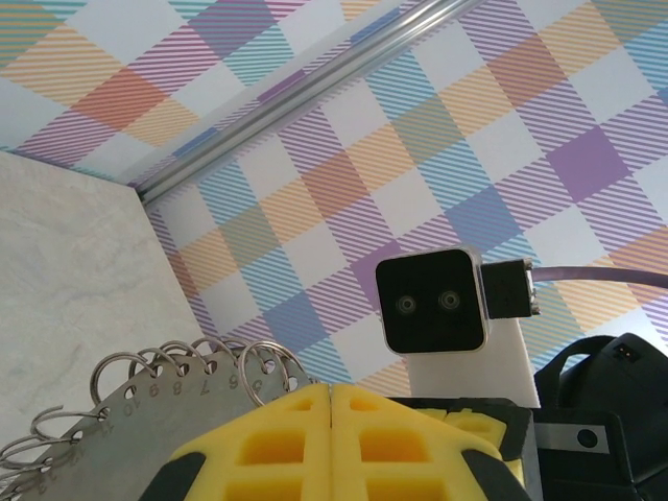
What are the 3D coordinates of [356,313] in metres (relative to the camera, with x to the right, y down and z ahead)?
(0.047, 0.103, 0.684)

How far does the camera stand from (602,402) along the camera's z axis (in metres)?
0.19

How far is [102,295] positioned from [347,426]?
19.76 inches

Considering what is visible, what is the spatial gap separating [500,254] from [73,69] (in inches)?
24.26

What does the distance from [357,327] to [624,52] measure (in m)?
0.59

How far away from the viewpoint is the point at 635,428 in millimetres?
182

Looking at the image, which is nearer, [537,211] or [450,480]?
[450,480]

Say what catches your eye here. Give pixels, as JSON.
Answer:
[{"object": "big thin grey metal hoop", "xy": [85, 414]}]

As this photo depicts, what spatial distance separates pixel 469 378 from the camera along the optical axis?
0.529 feet

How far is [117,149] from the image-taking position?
605 millimetres

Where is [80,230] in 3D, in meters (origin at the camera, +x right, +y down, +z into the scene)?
(-0.312, -0.027, 0.513)

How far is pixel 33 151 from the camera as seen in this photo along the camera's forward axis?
0.52 metres

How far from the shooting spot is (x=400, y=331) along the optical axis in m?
0.17

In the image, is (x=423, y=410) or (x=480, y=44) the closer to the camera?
(x=423, y=410)

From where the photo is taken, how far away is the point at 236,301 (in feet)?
2.38

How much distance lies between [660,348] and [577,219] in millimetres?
219

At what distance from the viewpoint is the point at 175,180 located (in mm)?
725

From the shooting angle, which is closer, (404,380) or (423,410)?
(423,410)
